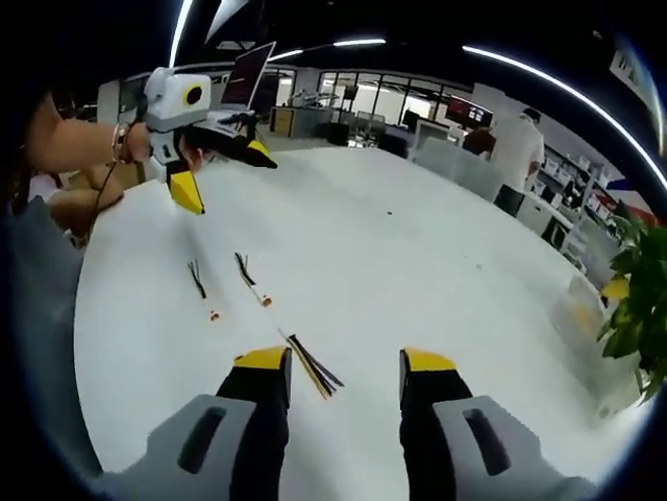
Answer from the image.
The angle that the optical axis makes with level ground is 37°.
